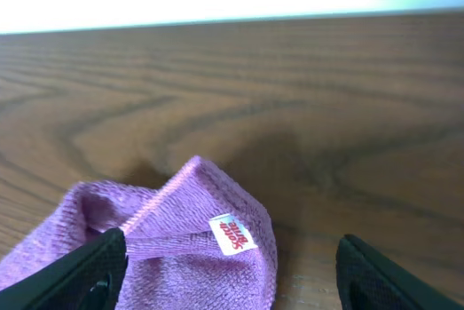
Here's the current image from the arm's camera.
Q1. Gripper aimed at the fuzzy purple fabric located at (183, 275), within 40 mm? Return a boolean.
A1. false

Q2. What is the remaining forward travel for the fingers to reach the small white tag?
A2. 41 mm

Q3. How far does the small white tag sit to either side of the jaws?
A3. 2 mm right

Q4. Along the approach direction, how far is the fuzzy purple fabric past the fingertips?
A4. 46 mm

